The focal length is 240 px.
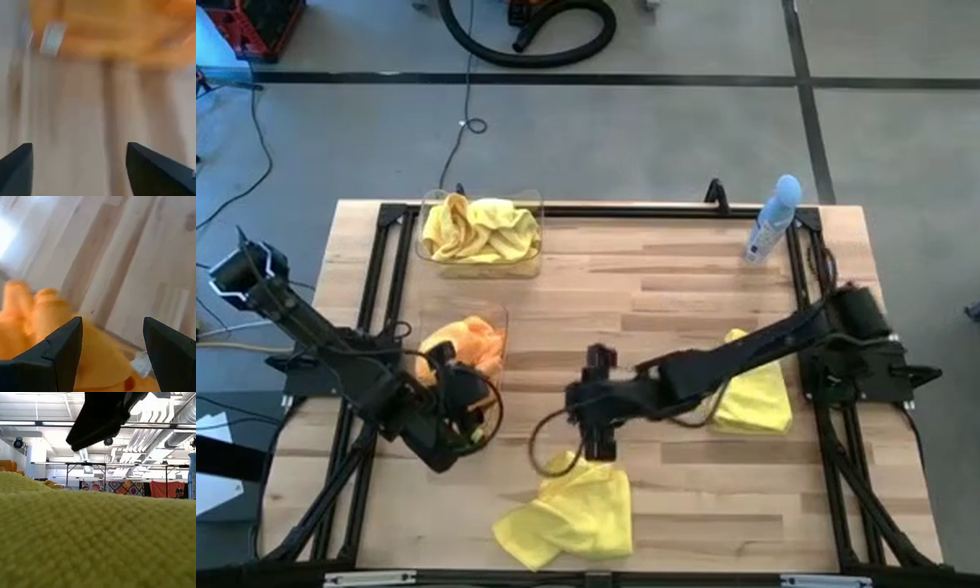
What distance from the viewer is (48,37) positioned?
262 millimetres

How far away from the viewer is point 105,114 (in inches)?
10.52

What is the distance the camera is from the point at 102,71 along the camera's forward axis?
29.3 cm

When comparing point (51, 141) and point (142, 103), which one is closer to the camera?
point (51, 141)

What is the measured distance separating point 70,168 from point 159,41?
0.522 feet

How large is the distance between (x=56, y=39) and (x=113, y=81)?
8.2 cm

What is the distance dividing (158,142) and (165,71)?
3.75 inches

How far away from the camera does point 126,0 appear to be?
224 mm

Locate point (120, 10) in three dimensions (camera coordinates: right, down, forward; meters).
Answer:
(0.020, -0.080, 0.232)

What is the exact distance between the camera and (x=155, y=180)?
82 mm

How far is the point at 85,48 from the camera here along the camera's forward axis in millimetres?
272

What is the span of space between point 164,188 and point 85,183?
0.162 m

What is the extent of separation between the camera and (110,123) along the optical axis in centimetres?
26.3

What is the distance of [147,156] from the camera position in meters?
0.091

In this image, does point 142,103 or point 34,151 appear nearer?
point 34,151

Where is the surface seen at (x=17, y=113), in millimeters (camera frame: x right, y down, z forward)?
(-84, 16, 241)

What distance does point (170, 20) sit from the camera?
23.5 centimetres

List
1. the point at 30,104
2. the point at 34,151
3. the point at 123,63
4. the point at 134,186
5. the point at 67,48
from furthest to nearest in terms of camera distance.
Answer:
the point at 123,63, the point at 67,48, the point at 30,104, the point at 34,151, the point at 134,186

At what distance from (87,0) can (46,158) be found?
0.510 feet

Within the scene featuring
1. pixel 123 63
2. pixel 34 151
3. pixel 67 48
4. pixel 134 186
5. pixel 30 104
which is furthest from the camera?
pixel 123 63

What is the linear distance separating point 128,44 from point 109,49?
0.020 m

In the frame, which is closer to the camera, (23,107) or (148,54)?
(23,107)

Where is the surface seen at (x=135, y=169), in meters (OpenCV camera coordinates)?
(0.015, 0.028, 0.097)
